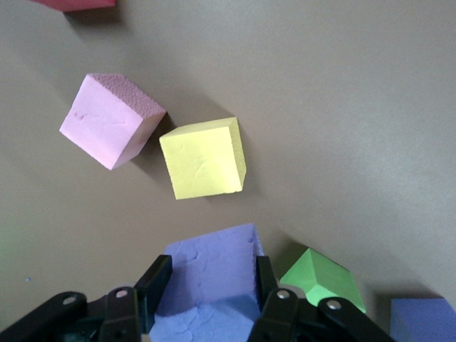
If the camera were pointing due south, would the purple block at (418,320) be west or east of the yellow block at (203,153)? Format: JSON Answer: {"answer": "west"}
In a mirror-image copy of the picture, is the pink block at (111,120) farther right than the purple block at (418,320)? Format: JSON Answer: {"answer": "yes"}
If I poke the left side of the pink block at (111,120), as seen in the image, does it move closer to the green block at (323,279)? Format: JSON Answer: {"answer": "yes"}
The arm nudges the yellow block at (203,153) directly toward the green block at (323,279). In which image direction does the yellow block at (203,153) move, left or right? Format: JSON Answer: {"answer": "right"}
